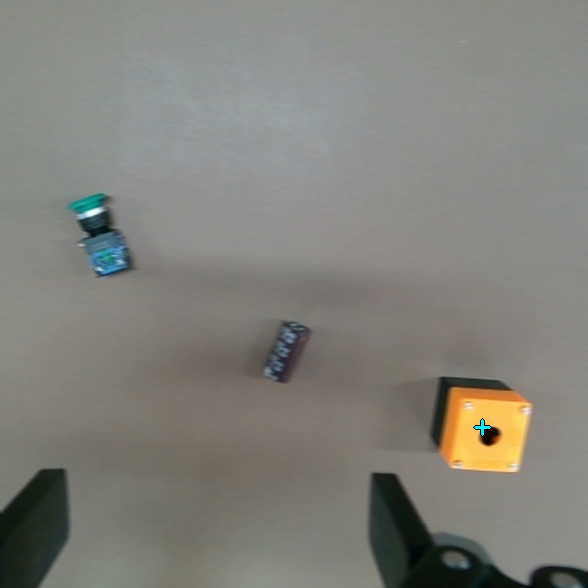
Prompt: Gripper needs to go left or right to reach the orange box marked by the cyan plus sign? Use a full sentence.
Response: To grasp the orange box marked by the cyan plus sign, the jaws have to slide right.

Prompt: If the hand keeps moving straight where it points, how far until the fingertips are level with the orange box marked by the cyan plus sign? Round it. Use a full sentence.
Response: Projected onto the approach axis, the distance from the fingertips to the orange box marked by the cyan plus sign comes to 34 centimeters.

